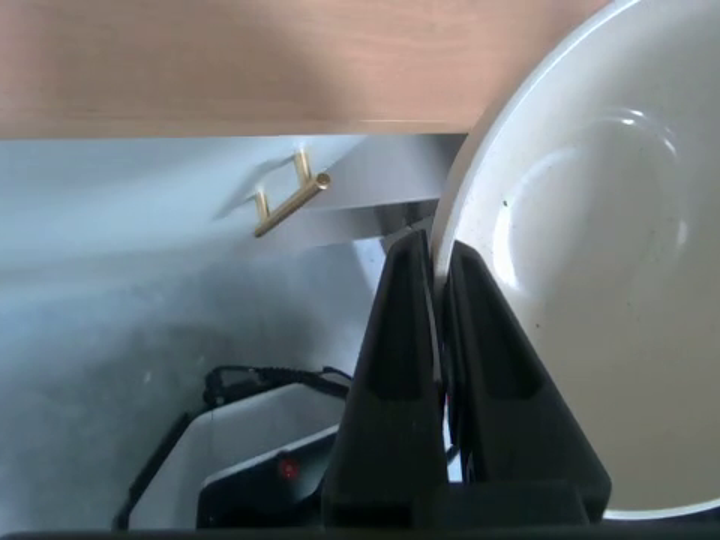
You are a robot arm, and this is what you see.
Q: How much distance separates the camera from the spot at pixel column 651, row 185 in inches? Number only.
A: 6.8
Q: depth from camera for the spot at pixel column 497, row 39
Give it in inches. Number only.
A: 11.9
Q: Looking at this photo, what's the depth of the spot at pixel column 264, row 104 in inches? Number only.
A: 8.4
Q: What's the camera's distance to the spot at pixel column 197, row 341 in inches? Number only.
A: 36.5
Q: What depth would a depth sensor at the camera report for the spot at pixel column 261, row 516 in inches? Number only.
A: 27.0
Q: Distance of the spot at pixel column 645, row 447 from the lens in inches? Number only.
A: 6.3
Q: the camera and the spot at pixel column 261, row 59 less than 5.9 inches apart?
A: No.
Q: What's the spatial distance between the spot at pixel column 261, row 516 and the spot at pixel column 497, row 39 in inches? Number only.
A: 25.9
